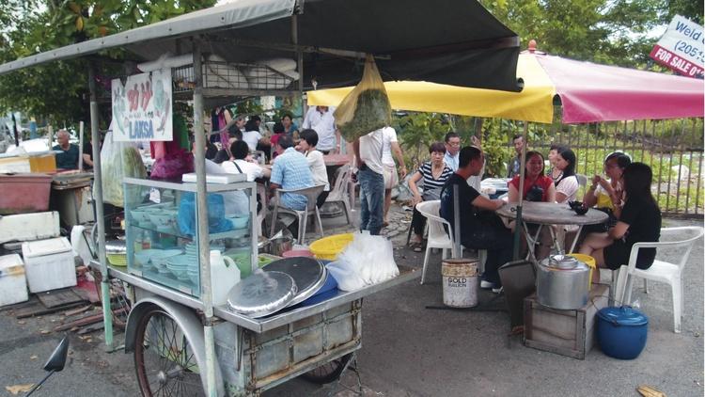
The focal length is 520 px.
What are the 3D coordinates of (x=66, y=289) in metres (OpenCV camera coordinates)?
(-3.04, 0.96, 5.56)

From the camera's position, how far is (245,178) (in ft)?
10.00

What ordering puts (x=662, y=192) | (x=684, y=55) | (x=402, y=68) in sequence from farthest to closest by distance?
1. (x=662, y=192)
2. (x=684, y=55)
3. (x=402, y=68)

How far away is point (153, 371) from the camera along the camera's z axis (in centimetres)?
386

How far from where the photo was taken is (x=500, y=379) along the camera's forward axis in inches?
145

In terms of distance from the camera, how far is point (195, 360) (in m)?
2.86

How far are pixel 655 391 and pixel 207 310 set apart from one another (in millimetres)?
2972

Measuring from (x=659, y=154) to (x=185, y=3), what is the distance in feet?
28.2

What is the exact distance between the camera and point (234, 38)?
3.15m

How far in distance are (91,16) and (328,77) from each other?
250 cm

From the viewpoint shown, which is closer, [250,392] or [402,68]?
[250,392]

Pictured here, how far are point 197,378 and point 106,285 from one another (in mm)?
906

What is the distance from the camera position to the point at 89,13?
5348 millimetres

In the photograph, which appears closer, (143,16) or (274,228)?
(143,16)

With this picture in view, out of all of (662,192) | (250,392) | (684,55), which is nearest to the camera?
(250,392)

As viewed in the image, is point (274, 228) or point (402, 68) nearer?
point (402, 68)

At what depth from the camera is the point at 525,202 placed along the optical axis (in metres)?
5.56

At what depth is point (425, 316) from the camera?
4789 mm

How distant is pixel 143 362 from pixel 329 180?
5.36 metres

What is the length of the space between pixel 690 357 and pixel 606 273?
7.06ft

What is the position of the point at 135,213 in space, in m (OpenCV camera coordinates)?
(-1.36, 0.09, 3.29)

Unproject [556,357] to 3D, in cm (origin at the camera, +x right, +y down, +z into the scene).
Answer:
(155, 121, 400)

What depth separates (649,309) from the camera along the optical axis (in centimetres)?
492
